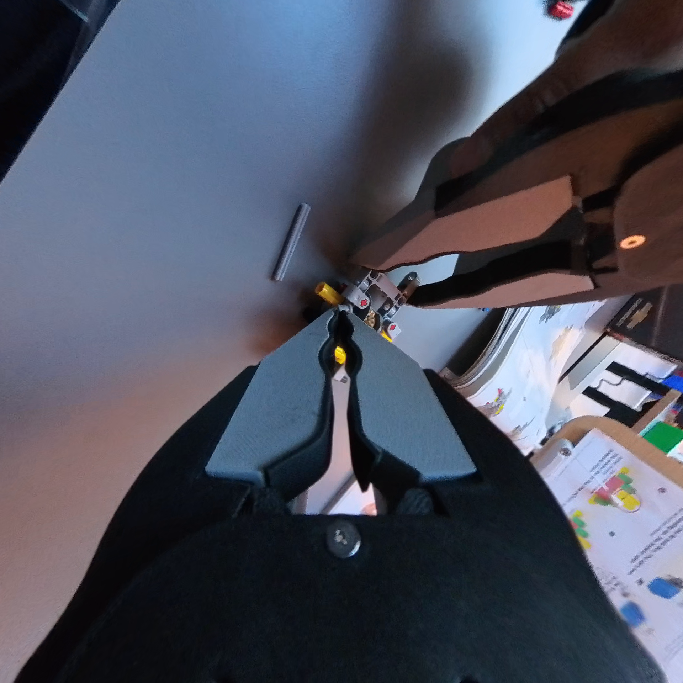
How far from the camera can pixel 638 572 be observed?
1.237 ft

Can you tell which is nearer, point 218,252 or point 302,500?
point 218,252

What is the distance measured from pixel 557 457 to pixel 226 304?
0.473 m

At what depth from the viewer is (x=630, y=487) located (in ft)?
1.262

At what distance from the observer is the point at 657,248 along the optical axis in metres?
0.099

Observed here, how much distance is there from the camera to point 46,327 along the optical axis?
115mm

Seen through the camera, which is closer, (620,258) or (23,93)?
(23,93)

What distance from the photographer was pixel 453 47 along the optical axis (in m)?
0.136

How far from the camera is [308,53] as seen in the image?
0.111 m

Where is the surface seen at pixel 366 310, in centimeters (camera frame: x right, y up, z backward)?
(1.4, 1.7, -16.2)

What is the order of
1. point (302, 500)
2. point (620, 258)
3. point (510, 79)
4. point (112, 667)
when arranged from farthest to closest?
point (302, 500) → point (510, 79) → point (620, 258) → point (112, 667)

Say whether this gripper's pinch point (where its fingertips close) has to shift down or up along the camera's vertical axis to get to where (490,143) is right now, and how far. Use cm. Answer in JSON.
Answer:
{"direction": "up", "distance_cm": 5.3}

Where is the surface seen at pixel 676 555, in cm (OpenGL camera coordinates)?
(42.7, -27.3, -36.6)

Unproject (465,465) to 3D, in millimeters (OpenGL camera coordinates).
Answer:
(29, -29, -66)

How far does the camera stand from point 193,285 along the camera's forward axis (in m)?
0.134

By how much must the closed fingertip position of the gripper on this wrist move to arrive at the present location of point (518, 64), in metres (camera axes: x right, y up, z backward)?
(0.096, 0.136, -0.002)

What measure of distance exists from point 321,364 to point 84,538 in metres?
0.203

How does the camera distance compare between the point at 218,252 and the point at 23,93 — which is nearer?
the point at 23,93

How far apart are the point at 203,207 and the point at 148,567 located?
0.122 metres

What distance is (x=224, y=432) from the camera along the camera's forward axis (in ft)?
0.240

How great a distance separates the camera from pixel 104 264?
11.4 cm

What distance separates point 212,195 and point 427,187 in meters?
0.095

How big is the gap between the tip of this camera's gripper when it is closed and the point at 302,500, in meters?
0.184

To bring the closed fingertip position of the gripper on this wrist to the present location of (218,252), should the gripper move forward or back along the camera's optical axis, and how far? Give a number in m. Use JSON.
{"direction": "back", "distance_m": 0.021}

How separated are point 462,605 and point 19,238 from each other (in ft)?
0.526

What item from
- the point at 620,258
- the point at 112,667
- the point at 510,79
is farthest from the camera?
the point at 510,79
